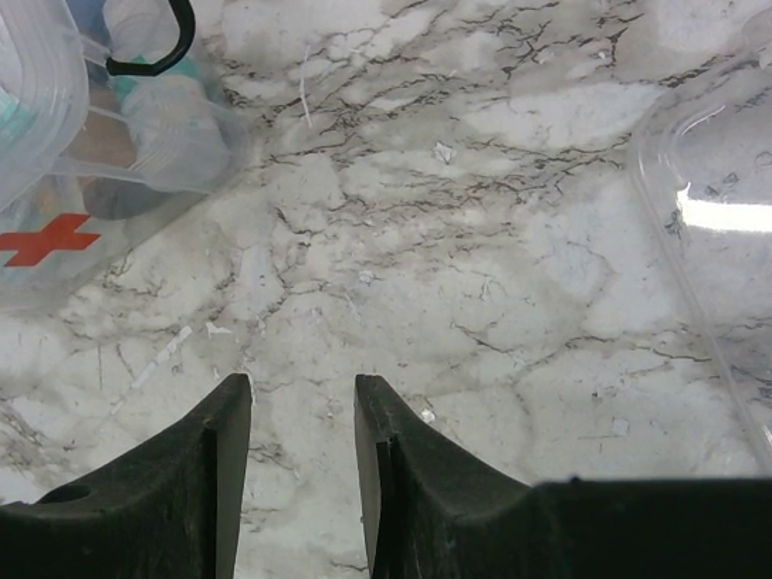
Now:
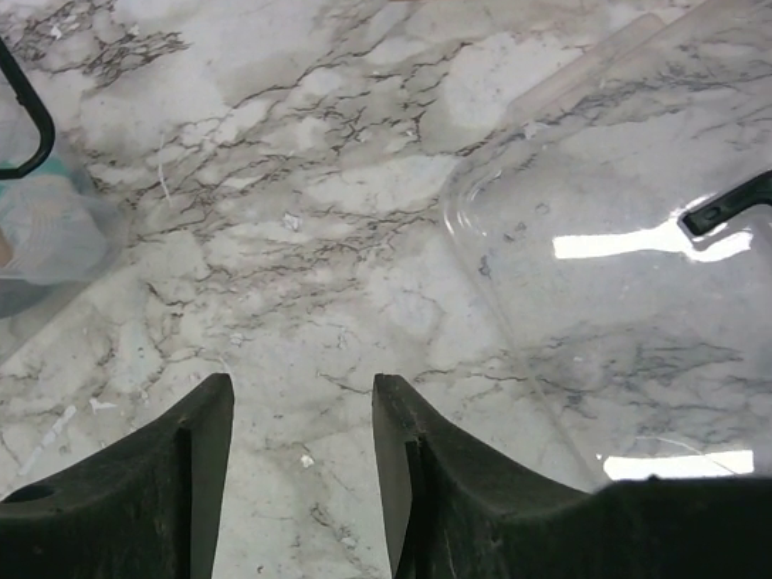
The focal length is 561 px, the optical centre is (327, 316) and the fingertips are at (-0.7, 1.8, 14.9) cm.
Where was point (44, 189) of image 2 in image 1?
[175, 91]
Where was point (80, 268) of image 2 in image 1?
[199, 179]
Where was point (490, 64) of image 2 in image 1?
out of view
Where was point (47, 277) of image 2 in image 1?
[167, 184]
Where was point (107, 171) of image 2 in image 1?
[244, 83]
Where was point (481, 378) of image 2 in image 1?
[648, 352]
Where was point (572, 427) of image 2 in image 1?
[759, 424]
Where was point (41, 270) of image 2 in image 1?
[162, 176]
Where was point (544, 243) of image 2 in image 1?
[759, 201]
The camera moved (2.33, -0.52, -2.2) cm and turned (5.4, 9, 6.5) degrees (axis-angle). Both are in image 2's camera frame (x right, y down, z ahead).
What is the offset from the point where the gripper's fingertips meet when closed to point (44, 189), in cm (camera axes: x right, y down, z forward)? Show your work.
In image 1: (175, 91)
Lens distortion: small, but the point shifts too little to triangulate reliably
Depth ≈ 28.2 cm
Right of the camera ≈ -14.4 cm
Down from the camera ≈ -6.4 cm
From the fingertips = (right, down, depth) − fingertips = (-14.4, -6.4, 28.2) − (-0.7, 1.8, 14.9) = (-13.7, -8.2, 13.3) cm
Between the fingers? no
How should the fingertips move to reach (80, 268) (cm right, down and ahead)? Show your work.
In image 1: (199, 179)
Lens distortion: too large to triangulate
Depth ≈ 31.6 cm
Right of the camera ≈ -14.1 cm
Down from the camera ≈ -2.7 cm
From the fingertips = (right, down, depth) − fingertips = (-14.1, -2.7, 31.6) − (-0.7, 1.8, 14.9) = (-13.4, -4.5, 16.7) cm
Between the fingers? no
